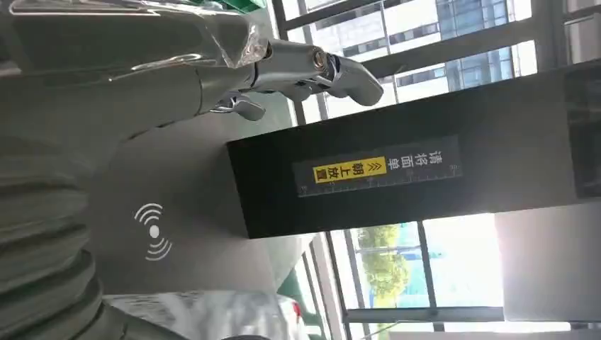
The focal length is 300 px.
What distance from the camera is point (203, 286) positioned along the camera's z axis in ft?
1.121

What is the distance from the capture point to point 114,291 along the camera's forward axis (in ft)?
0.773
